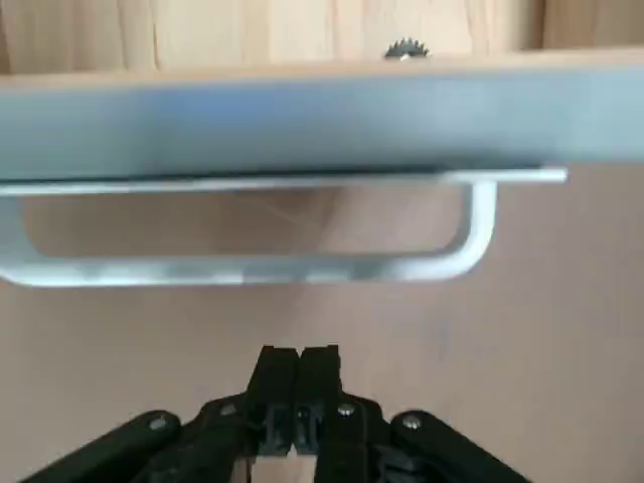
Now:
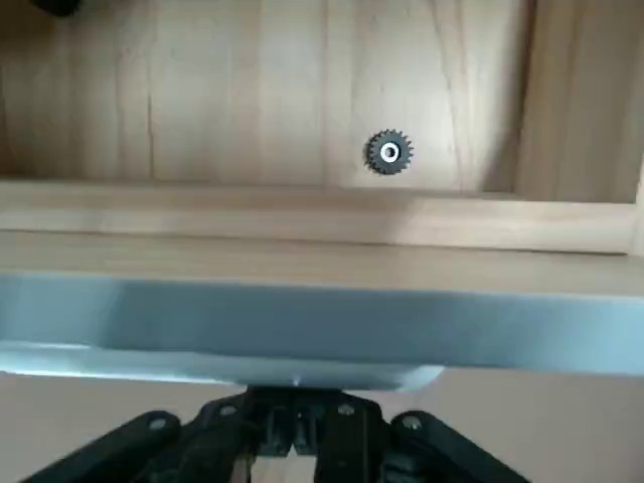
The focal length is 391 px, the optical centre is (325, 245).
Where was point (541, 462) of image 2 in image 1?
[574, 408]
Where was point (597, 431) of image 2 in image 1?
[630, 372]
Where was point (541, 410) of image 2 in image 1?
[571, 353]
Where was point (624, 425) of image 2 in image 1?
out of view
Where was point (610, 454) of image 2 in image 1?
out of view
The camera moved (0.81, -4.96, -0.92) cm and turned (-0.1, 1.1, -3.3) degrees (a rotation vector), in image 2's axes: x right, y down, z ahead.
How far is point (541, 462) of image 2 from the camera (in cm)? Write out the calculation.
Match in image 1: (574, 408)
Lens distortion: small
Corrected for the turn = (574, 408) rotated by (0.1, -1.1, 3.3) degrees = (554, 419)
Disparity in y = 419 - 462 = -43 px
Pixels from centre = 419 - 245 = 174 px
Depth = (focal length * move down - pixels from centre * move ahead) / disparity = (391 * (-4.96) - 174 * (-0.92)) / (-43) = (-1939.36 - (-160.08)) / (-43) = -1779.28 / (-43) = 41.4 cm
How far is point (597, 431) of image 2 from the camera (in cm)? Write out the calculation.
Match in image 1: (630, 372)
Lens distortion: small
Corrected for the turn = (630, 372) rotated by (0.1, -1.1, 3.3) degrees = (610, 386)
Disparity in y = 386 - 431 = -45 px
Pixels from centre = 386 - 245 = 141 px
Depth = (focal length * move down - pixels from centre * move ahead) / disparity = (391 * (-4.96) - 141 * (-0.92)) / (-45) = (-1939.36 - (-129.72)) / (-45) = -1809.64 / (-45) = 40.2 cm
